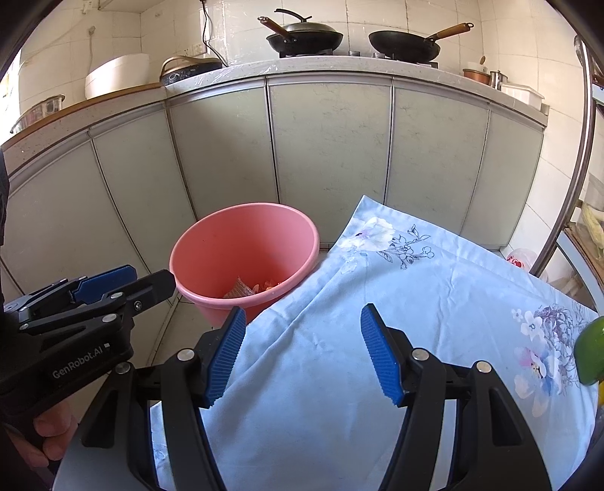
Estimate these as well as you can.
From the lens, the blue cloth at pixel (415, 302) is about 242 millimetres away.
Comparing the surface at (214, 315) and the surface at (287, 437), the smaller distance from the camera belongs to the surface at (287, 437).
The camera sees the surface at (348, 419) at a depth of 155 millimetres.
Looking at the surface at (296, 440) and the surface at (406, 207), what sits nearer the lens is the surface at (296, 440).
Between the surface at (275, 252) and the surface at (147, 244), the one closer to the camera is the surface at (275, 252).
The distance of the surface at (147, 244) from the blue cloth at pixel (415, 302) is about 737 millimetres.
